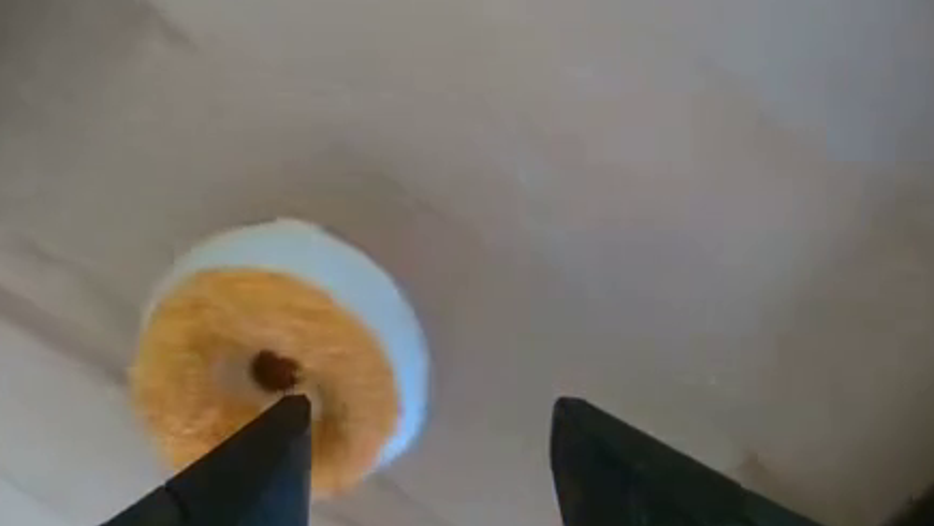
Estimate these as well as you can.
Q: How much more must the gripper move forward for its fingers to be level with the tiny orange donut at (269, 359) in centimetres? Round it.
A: Projected onto the approach axis, the distance from the fingertips to the tiny orange donut at (269, 359) comes to 1 centimetre.
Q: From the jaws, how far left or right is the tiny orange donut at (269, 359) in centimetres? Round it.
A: The lateral offset of the tiny orange donut at (269, 359) from the gripper fingertips is 3 centimetres left.
